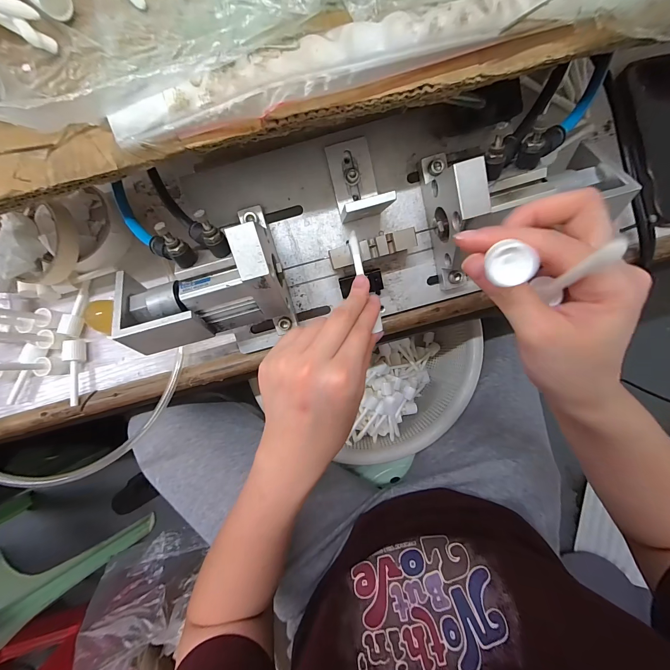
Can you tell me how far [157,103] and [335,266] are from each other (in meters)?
0.144

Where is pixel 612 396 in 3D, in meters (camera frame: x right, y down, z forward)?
(0.160, 0.036, 0.176)

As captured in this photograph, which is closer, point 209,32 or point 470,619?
point 209,32

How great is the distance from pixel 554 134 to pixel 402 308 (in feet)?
0.526

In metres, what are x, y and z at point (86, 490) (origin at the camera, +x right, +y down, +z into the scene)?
(-0.928, 0.582, 1.140)

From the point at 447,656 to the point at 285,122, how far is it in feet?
1.225

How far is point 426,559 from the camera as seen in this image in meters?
0.269

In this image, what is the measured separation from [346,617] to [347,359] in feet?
0.682

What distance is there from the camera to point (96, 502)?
1.159 m

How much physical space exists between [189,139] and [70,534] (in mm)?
1503

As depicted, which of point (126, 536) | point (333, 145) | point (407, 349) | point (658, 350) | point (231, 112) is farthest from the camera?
point (658, 350)

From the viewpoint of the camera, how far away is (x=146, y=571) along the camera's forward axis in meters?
0.562

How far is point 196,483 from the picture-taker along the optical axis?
354 mm

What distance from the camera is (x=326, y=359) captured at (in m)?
0.187

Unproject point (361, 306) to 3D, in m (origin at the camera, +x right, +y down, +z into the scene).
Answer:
(0.020, -0.022, 0.227)

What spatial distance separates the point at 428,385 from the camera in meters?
0.555

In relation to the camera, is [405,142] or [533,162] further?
[405,142]

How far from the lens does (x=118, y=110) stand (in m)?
0.172

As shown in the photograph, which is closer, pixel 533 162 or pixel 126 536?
pixel 533 162

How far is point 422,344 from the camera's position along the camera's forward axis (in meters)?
0.572

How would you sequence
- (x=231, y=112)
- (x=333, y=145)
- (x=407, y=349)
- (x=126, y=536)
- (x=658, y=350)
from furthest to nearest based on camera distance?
(x=658, y=350) → (x=126, y=536) → (x=407, y=349) → (x=333, y=145) → (x=231, y=112)

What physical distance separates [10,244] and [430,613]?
476 mm

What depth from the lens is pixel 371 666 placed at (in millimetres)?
214
